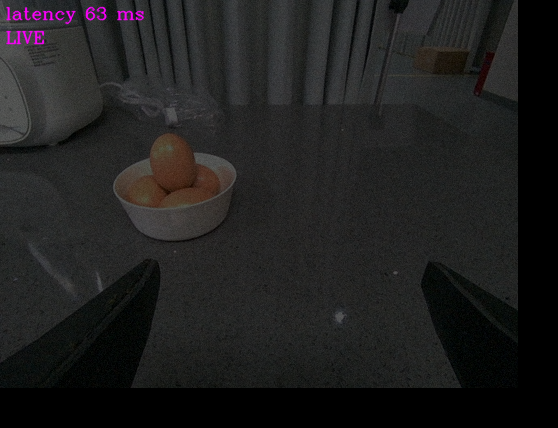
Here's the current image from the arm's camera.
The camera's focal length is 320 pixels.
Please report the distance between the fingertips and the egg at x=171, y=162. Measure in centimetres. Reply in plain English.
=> About 22.6cm from the egg at x=171, y=162.
